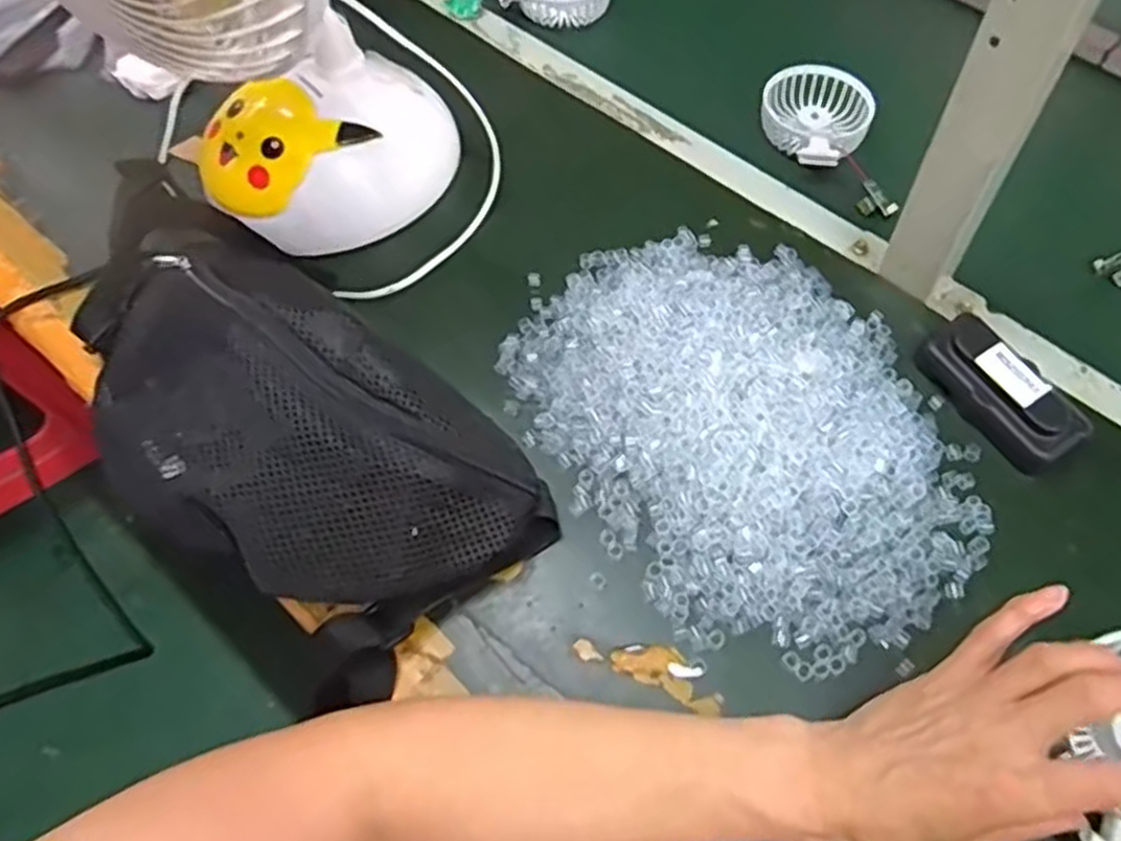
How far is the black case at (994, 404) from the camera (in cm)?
49.3
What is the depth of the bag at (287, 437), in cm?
44.8
